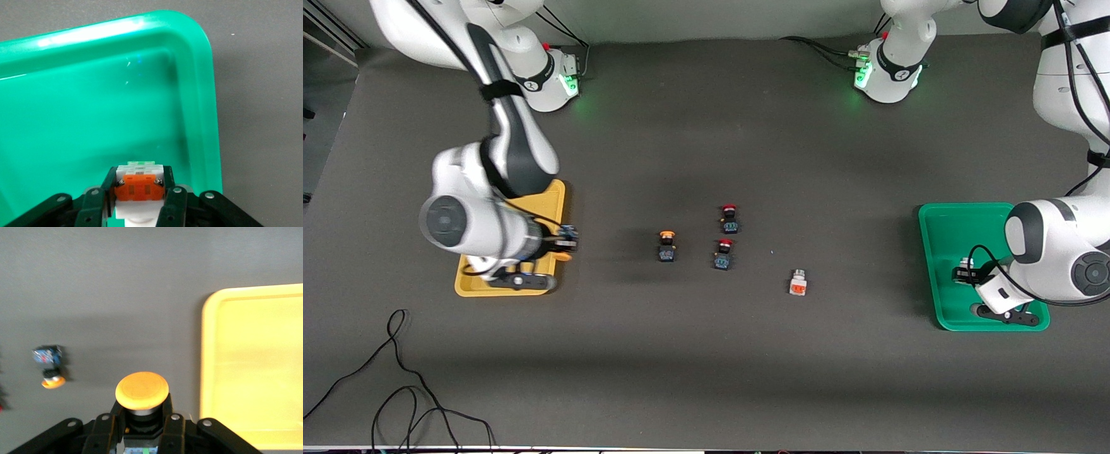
Judging by eye, the green tray at column 95, row 104 is 18 cm from the camera.
distance from the green tray at column 95, row 104 to point column 36, row 158 is roughly 9 cm
Measured in 3D, the distance from point column 187, row 154 to point column 227, row 123 is 5 cm.
A straight line from point column 203, row 132 to point column 259, row 101 would be 7 cm long.
